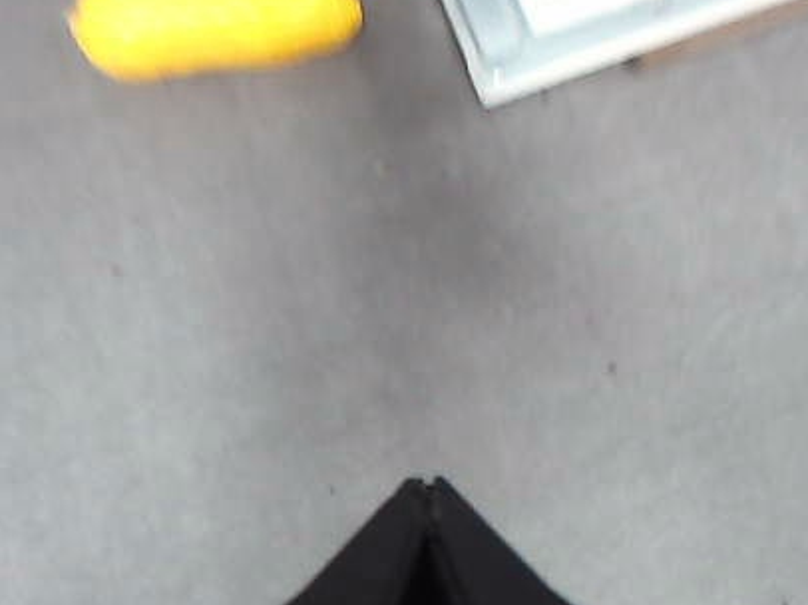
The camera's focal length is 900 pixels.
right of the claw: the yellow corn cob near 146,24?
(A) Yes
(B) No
B
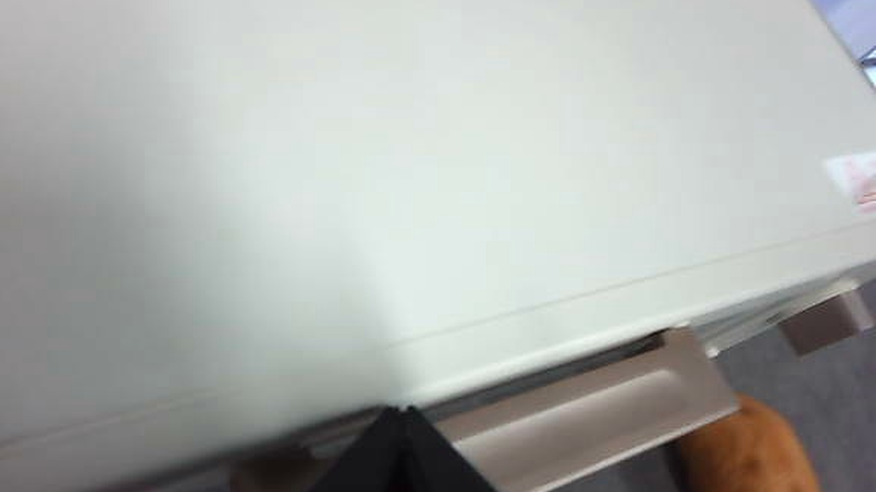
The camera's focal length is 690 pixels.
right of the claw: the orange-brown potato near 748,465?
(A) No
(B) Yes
B
